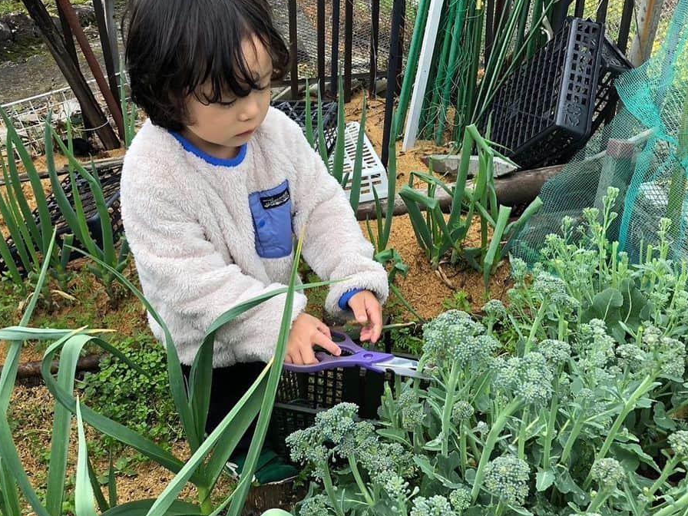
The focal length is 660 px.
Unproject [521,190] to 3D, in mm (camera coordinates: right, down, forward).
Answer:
(634, -240, 2327)

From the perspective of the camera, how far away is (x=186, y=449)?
1681mm

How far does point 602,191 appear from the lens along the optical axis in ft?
6.18

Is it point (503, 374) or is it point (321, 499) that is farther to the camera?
point (321, 499)

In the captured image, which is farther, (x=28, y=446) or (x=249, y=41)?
(x=28, y=446)

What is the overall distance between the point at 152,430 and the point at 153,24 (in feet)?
3.35

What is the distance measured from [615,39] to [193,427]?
297cm

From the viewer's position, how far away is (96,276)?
6.55 ft

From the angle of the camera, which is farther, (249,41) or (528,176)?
(528,176)

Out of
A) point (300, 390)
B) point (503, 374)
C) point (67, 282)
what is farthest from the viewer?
point (67, 282)

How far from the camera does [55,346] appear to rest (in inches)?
36.5

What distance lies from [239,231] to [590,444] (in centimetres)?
79

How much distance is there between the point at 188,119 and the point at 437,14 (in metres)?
2.14

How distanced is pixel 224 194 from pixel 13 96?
3.12m

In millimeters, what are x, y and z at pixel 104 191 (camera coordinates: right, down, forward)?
(-857, -238, 2363)

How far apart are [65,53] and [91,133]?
17.4 inches

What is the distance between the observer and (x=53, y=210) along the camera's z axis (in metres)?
2.37

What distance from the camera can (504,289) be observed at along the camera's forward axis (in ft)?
6.65

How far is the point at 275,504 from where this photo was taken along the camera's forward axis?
4.46 ft

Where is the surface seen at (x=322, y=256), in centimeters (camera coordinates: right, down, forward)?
(-5, 0, 152)

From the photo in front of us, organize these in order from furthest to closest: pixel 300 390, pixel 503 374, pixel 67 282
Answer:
pixel 67 282
pixel 300 390
pixel 503 374

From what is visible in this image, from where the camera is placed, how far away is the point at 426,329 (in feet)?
3.33

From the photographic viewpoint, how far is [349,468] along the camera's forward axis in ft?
3.81
